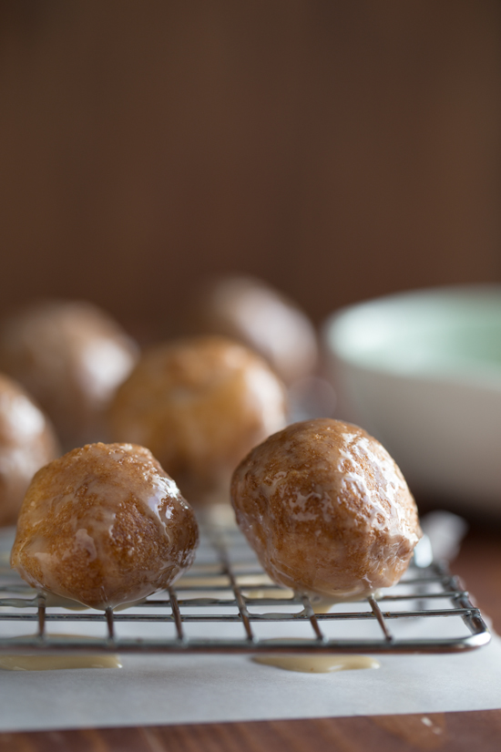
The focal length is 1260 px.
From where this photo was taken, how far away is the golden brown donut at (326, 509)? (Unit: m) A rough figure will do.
0.26

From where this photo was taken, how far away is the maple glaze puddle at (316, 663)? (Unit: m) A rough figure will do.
0.26

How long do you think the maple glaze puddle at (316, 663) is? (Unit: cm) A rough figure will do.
3

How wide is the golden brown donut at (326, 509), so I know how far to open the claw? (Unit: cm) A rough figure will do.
4

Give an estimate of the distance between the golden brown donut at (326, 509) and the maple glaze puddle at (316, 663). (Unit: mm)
32

